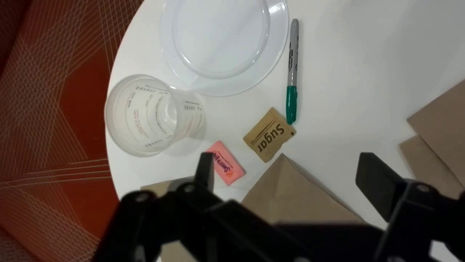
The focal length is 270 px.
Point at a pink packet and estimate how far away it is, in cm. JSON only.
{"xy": [230, 171], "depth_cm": 39.3}
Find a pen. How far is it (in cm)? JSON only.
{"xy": [291, 94], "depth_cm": 35.1}
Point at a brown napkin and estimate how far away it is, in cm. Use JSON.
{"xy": [431, 171], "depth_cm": 32.5}
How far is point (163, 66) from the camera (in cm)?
40.3
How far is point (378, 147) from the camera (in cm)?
34.0
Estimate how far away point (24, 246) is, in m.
0.85
